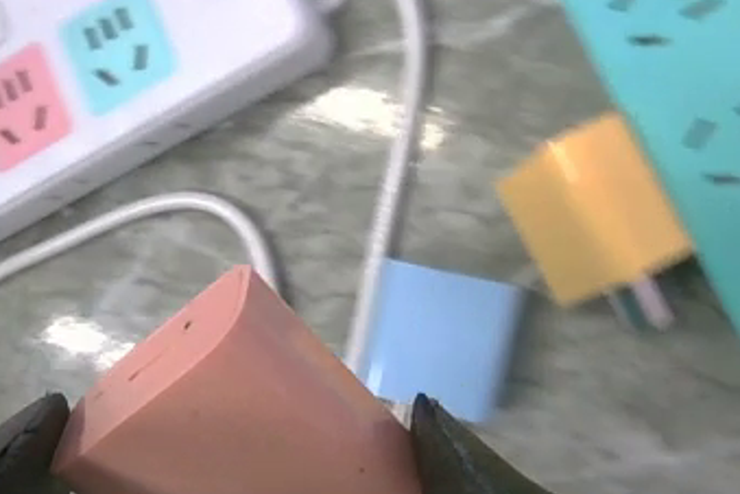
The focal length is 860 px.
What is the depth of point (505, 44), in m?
0.268
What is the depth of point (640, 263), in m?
0.219
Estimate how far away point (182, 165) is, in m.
0.305
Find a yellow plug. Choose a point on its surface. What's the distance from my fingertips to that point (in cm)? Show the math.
Where the fingertips would meet: at (236, 419), depth ≈ 14.9 cm
Yellow plug: at (588, 206), depth ≈ 22.3 cm
Forward = object depth − fingertip depth = 22.3 − 14.9 = 7.4 cm
Right of the fingertips ≈ 8.9 cm
Down from the fingertips ≈ -4.6 cm
Distance = √(forward² + right² + down²) = √(7.4² + 8.9² + (-4.6)²) = 12.5 cm
